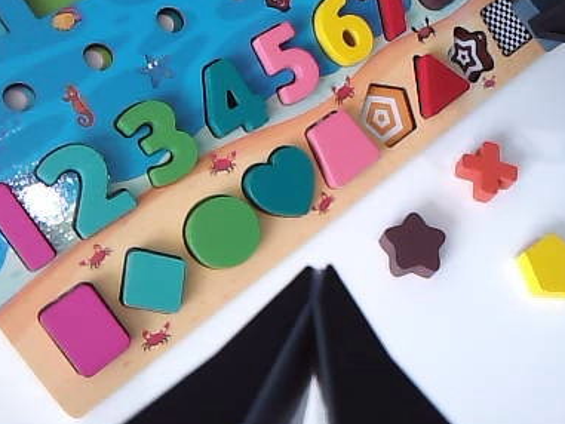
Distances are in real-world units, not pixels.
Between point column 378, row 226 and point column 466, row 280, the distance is 57 mm.
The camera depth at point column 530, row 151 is 387 mm.
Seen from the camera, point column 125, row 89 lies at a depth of 313 mm.
